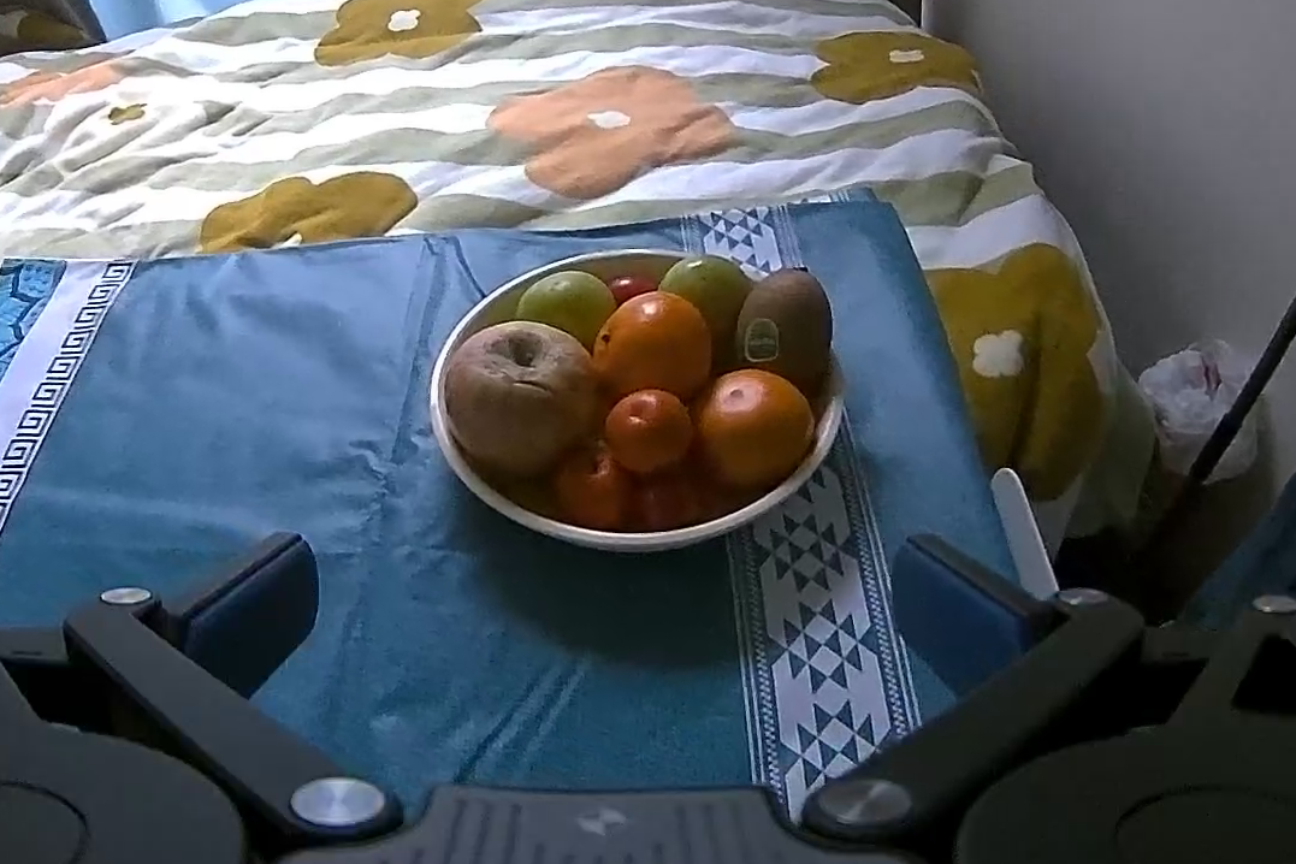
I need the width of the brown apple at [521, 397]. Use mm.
67mm

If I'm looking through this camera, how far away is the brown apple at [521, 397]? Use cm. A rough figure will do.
38cm

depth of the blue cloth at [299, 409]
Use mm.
475mm

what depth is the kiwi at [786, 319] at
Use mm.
422mm

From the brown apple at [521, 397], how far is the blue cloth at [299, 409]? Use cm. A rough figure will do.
16cm

